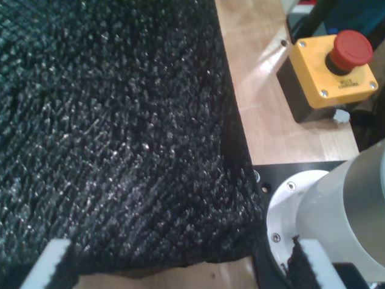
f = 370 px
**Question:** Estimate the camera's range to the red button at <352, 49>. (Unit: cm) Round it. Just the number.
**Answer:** 34

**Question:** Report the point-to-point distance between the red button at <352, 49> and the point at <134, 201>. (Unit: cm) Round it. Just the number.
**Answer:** 24

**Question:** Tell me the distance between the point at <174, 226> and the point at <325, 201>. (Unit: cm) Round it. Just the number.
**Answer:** 13

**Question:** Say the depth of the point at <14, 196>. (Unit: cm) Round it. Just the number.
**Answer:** 23

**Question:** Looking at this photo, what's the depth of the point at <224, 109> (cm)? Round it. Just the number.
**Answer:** 30

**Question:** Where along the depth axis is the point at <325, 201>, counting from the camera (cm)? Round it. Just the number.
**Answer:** 29

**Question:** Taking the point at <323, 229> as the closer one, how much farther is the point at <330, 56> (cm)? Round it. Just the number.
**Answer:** 8

